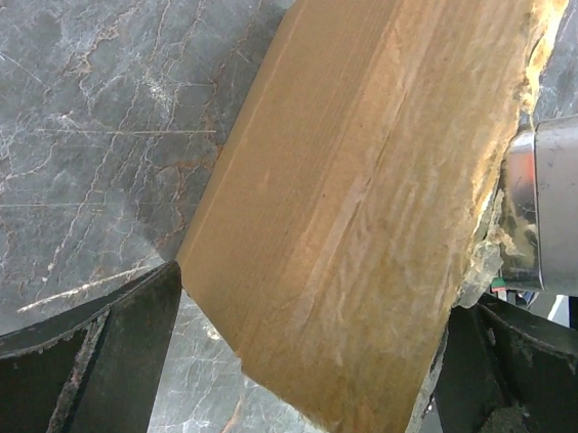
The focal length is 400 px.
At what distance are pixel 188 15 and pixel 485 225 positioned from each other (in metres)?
0.206

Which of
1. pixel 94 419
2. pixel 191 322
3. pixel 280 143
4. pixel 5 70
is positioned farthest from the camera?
pixel 191 322

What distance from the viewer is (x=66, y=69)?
8.05 inches

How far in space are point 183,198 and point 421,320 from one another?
178 millimetres

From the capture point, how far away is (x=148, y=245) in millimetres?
235

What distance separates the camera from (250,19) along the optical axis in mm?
246

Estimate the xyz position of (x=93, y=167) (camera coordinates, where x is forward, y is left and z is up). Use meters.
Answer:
(0.216, 0.104, 0.026)

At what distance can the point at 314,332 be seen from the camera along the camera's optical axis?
104 mm

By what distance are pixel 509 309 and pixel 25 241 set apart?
21.8 centimetres

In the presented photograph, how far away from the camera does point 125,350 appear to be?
0.343 feet

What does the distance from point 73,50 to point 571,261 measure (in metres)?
0.229

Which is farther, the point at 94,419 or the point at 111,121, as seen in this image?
the point at 111,121

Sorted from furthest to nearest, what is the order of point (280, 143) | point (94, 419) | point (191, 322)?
point (191, 322) > point (280, 143) > point (94, 419)

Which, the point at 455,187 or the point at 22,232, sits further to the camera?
the point at 22,232

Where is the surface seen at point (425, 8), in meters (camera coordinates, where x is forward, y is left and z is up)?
(0.111, -0.038, 0.058)

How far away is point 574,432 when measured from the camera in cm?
6.3

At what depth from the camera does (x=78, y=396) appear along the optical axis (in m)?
0.082

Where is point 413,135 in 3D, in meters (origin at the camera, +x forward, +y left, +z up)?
(0.104, -0.032, 0.021)

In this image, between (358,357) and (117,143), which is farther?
(117,143)

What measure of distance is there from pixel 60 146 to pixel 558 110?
458mm

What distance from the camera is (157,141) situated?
0.755ft

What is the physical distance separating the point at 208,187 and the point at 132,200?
43 millimetres

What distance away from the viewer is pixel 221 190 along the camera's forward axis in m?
0.205
